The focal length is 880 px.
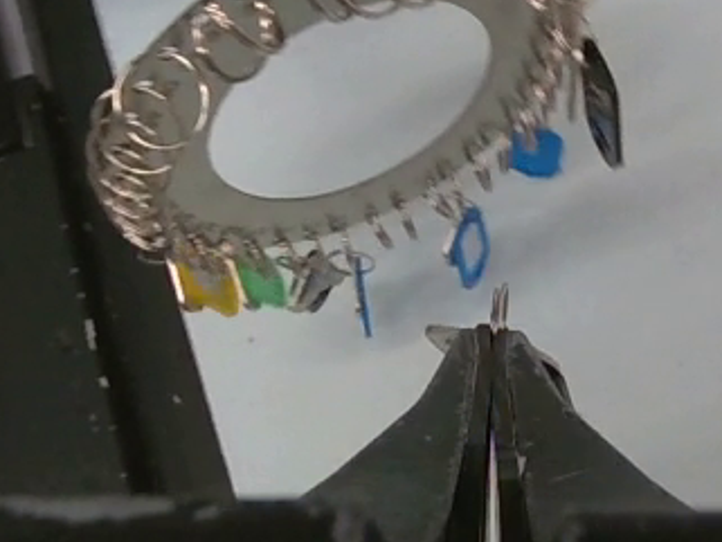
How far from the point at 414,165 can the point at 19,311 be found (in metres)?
0.256

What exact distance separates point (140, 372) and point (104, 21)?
0.641 ft

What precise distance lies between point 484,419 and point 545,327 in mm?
302

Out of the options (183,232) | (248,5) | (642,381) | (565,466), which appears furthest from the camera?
(642,381)

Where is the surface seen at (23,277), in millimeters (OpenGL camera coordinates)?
(-158, -3, -447)

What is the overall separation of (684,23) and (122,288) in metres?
0.308

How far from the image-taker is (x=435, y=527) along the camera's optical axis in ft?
0.231

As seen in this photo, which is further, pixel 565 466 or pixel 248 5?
pixel 248 5

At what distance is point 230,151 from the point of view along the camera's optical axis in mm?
454

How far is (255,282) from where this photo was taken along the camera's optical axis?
0.924 feet

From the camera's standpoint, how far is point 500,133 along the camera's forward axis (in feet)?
0.817

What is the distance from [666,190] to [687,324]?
0.066 metres

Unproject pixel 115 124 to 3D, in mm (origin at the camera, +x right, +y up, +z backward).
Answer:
(-60, 36, -228)

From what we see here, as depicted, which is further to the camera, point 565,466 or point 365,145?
point 365,145

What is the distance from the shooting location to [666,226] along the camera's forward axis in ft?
1.302

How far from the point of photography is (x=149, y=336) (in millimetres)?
434

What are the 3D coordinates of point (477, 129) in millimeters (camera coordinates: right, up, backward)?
(34, 41, -253)

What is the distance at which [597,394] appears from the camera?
380 millimetres

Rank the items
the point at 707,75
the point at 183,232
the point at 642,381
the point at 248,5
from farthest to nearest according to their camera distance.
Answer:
the point at 707,75 → the point at 642,381 → the point at 183,232 → the point at 248,5

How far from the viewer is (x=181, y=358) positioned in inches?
16.81

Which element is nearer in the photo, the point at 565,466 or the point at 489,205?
the point at 565,466

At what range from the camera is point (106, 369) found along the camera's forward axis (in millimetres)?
428

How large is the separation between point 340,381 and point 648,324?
0.142m
